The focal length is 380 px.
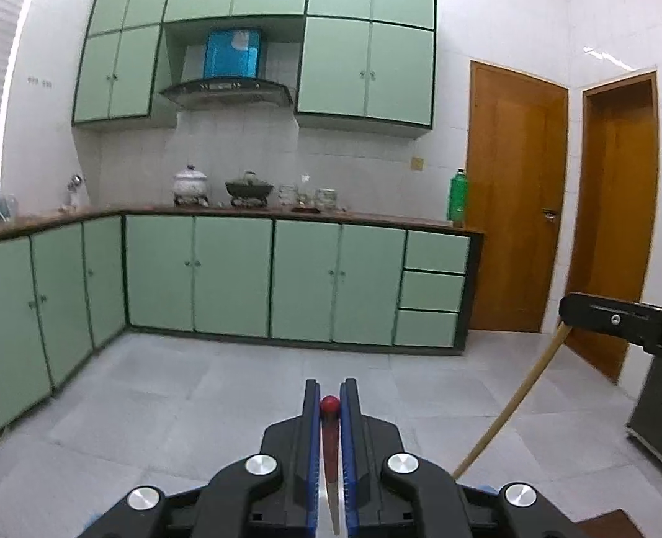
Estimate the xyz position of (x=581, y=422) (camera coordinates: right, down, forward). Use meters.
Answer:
(1.247, 0.737, 1.471)

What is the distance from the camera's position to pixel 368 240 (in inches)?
81.69

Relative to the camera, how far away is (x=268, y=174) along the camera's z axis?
8.218ft

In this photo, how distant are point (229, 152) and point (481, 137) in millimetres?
1763

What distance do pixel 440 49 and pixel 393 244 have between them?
5.001 ft

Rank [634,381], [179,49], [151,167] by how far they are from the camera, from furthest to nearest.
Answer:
[151,167], [179,49], [634,381]

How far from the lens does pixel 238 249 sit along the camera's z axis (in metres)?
2.09

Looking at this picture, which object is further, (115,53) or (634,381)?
(115,53)

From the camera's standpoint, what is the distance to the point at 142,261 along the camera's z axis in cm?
209.2

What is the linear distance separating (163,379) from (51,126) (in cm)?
173.1

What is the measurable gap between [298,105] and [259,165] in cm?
61.4

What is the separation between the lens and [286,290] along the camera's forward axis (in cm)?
213.8

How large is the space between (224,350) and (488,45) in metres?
2.79

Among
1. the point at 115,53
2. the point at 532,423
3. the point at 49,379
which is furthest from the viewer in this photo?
the point at 115,53

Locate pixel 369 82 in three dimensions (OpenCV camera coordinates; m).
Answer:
(0.218, -1.062, 1.978)

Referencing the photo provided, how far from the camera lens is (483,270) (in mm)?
2655

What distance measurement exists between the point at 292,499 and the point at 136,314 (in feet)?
7.99

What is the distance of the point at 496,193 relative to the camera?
100.06 inches

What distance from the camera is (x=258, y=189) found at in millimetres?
2232

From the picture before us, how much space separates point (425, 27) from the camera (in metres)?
1.89

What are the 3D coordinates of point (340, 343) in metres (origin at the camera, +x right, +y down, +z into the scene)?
(0.059, 0.437, 2.208)

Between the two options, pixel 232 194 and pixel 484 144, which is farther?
pixel 484 144

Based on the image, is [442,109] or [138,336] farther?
[442,109]
